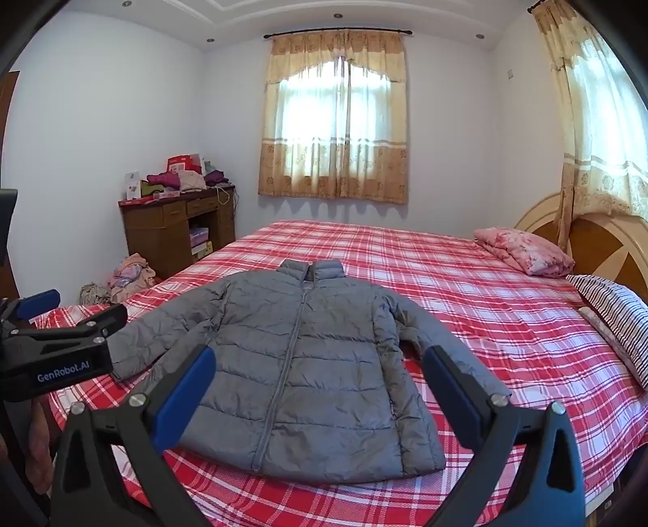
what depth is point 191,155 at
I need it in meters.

Approx. 2.183 meters.

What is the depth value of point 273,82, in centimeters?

Approx. 201.5 centimeters.

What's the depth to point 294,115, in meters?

Approx. 2.126 meters.

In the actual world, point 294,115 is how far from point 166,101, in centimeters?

Approx. 145.2 centimeters.

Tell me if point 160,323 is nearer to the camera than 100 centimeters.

Yes.

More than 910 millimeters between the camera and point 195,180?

Yes.

